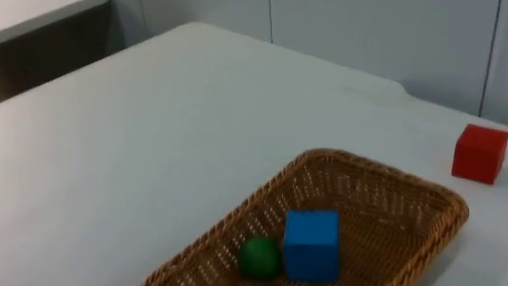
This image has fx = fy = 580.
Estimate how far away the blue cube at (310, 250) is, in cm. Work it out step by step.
Actual size: about 6.8 cm
Edges: (310, 211), (310, 281)
Size in pixels = 281 - 211 = 70 px
Distance = focal length * actual size / size in pixels = 580 * 6.8 / 70 = 56.3 cm
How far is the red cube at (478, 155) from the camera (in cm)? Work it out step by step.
Actual size: about 6.4 cm
Edges: (473, 179), (485, 127)
Size in pixels = sqrt((485 - 473)^2 + (179 - 127)^2) = 53 px
Distance = focal length * actual size / size in pixels = 580 * 6.4 / 53 = 70.0 cm
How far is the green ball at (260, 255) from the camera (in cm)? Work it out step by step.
Actual size: about 4.2 cm
Edges: (260, 236), (260, 279)
Size in pixels = 279 - 236 = 43 px
Distance = focal length * actual size / size in pixels = 580 * 4.2 / 43 = 56.7 cm
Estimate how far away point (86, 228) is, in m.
0.687
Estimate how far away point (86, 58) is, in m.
1.594
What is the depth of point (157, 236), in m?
0.665
